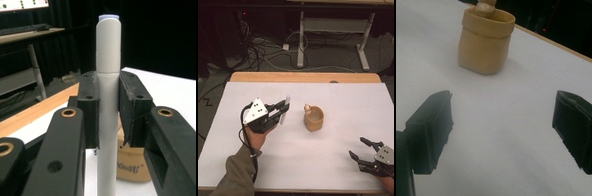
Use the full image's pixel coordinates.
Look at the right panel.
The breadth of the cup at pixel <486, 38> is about 6.7cm.
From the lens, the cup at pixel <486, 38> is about 22.3cm away.
